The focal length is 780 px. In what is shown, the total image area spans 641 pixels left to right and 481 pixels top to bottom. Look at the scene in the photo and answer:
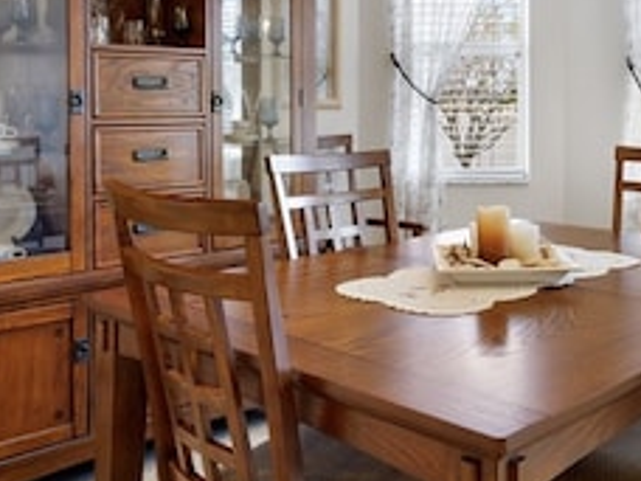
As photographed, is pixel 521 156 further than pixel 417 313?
Yes

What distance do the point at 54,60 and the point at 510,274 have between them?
60.9 inches

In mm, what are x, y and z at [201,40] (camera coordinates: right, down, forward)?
(-413, -717, 2750)

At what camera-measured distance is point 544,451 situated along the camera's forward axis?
110cm

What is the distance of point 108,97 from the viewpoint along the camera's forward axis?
8.32ft

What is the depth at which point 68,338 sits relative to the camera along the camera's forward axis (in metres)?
2.52

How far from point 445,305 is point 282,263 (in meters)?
0.62

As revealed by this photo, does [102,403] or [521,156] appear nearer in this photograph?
[102,403]

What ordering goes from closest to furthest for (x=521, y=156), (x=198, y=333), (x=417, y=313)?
1. (x=198, y=333)
2. (x=417, y=313)
3. (x=521, y=156)

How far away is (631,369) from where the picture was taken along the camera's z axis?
1218mm

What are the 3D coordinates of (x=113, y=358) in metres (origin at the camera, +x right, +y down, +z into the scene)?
(-0.40, 0.22, 1.67)

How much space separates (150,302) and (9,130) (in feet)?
4.27

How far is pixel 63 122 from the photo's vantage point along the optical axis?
246 centimetres

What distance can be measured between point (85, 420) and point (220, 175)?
0.89 m

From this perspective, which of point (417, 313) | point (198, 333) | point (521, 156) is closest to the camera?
point (198, 333)

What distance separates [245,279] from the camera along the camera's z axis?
1.17 m

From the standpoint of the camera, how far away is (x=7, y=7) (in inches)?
93.5

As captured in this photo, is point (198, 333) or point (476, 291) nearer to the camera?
point (198, 333)

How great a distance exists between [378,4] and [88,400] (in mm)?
2186

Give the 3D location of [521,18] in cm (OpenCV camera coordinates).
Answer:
(100, -110, 365)

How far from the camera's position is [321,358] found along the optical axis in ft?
4.36

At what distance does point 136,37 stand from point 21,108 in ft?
1.81

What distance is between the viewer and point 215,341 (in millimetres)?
1254
